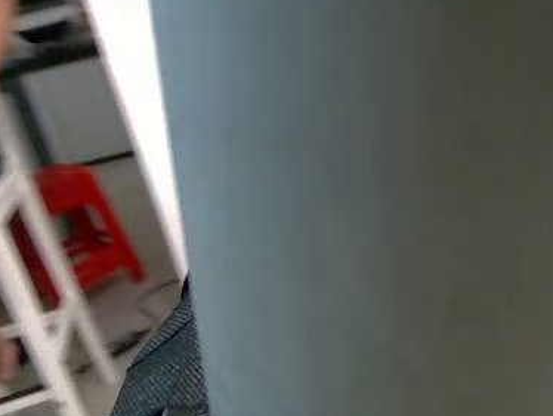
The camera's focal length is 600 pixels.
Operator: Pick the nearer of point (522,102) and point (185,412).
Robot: point (522,102)
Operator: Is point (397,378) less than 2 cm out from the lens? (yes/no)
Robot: no
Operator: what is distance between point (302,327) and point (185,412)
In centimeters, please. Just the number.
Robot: 2.3
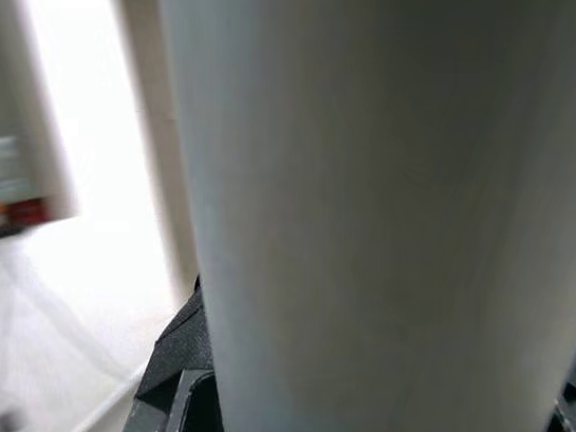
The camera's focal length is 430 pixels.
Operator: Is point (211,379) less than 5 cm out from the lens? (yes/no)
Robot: no
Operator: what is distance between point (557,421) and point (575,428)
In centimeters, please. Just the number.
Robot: 0.2
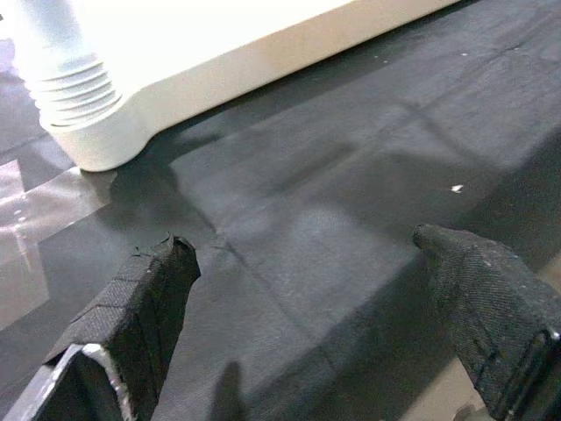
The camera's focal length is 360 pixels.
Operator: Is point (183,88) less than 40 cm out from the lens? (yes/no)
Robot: yes
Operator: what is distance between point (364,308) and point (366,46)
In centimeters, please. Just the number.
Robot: 25.8
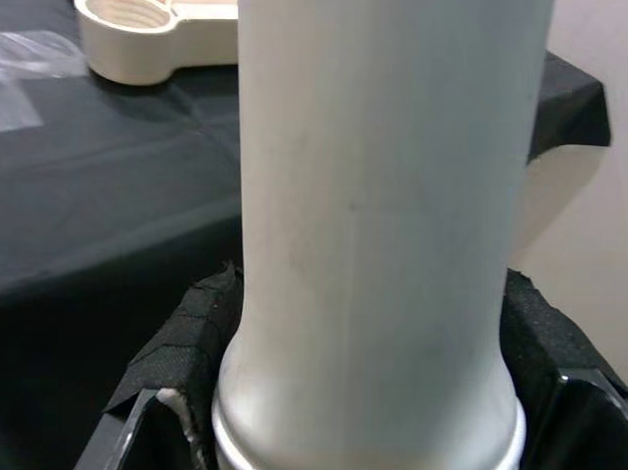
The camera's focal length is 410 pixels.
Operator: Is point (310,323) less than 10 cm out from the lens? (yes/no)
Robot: yes
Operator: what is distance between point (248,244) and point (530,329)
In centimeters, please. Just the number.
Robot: 4.9
